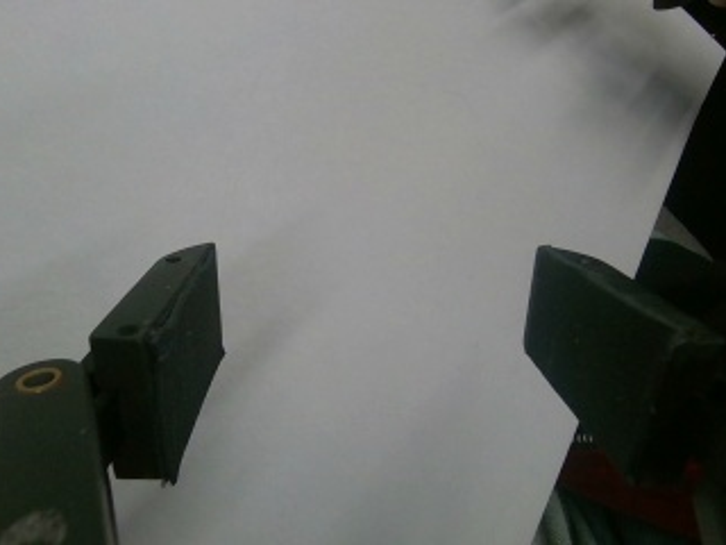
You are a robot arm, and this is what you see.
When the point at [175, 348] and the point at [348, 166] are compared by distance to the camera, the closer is the point at [175, 348].
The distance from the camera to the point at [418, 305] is 19cm.
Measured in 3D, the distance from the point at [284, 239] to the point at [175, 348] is 10cm.
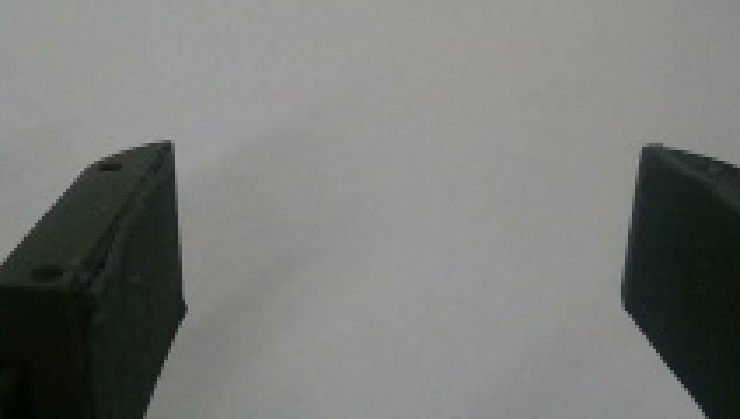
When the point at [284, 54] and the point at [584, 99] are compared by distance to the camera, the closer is the point at [284, 54].
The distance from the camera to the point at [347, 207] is 17cm.
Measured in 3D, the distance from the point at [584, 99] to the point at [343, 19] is 8cm.
